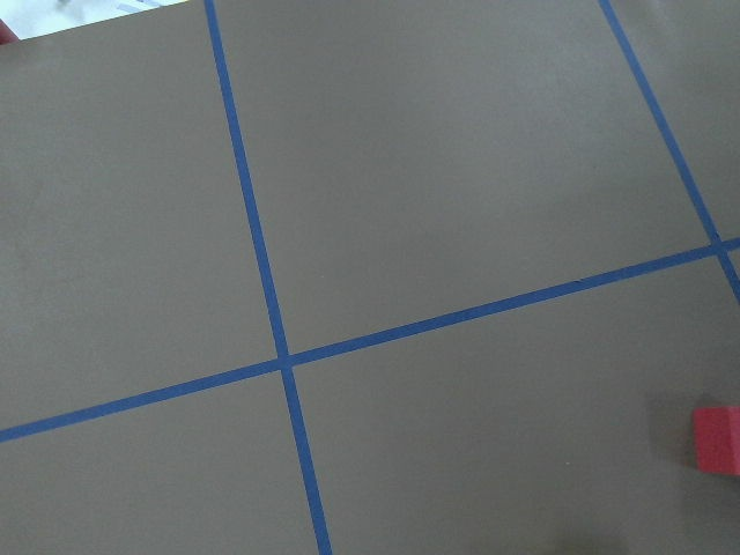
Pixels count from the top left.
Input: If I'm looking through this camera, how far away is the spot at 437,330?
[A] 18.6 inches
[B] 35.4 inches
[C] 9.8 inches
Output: [A]
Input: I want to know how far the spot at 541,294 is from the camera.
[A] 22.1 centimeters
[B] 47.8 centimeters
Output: [B]
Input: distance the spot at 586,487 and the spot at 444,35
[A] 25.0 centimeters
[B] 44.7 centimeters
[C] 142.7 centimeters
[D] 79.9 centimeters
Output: [B]
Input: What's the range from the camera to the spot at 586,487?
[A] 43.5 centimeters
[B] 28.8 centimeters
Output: [A]
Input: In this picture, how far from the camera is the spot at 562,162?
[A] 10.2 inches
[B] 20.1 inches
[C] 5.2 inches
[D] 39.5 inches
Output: [B]
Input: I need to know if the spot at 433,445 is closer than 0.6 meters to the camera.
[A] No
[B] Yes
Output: [B]
